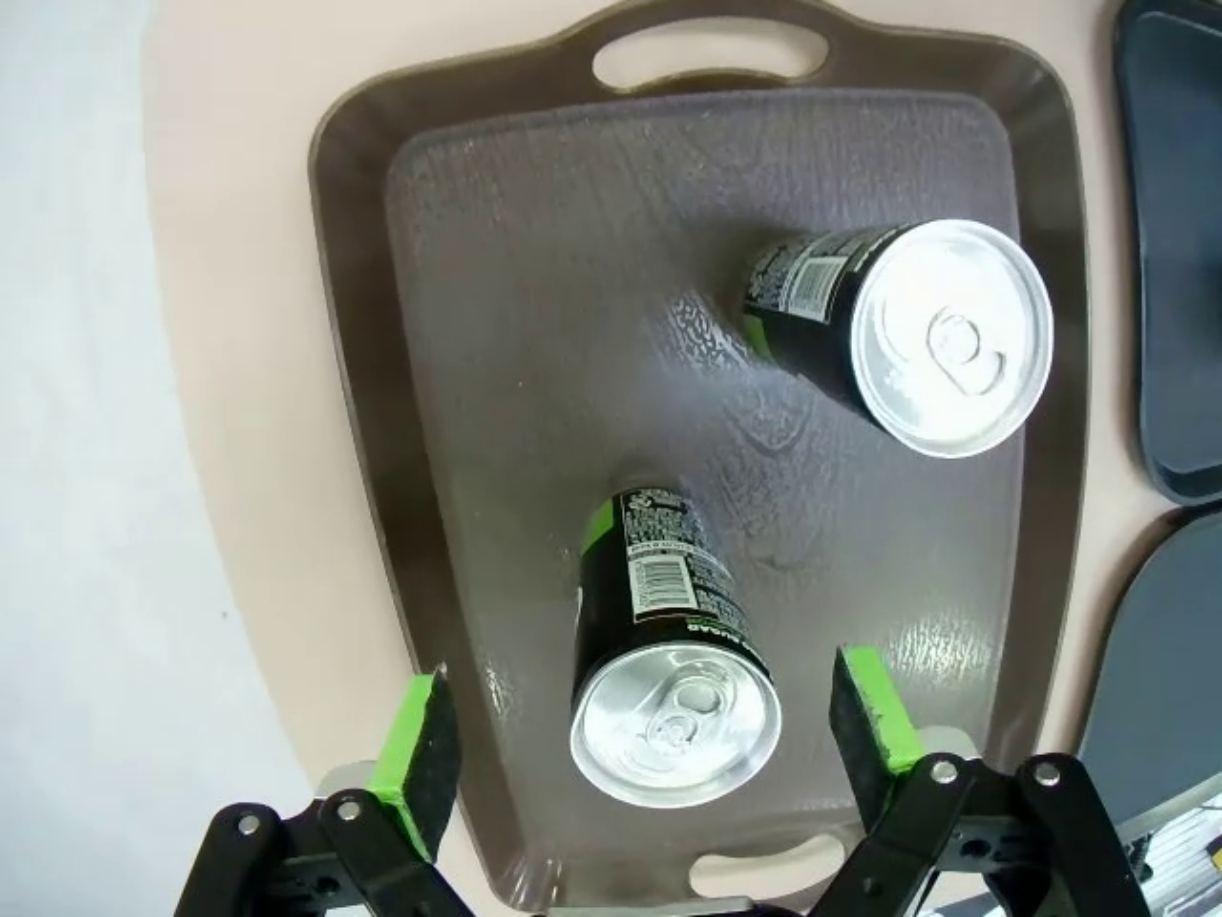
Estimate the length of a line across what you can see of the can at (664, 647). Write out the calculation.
True size ≈ 4.4 cm
Opposite edges: (577, 647), (753, 647)
Size in pixels = 753 − 577 = 176 px
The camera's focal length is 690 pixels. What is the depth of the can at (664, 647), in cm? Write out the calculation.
Depth = focal length × true size / size in pixels = 690 × 4.4 / 176 = 17.3 cm
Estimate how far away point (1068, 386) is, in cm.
24.2
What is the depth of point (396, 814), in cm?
9.3
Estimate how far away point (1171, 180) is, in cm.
22.6
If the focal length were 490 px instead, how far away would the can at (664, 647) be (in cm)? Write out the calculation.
Depth = focal length × true size / size in pixels = 490 × 4.4 / 176 = 12.2 cm
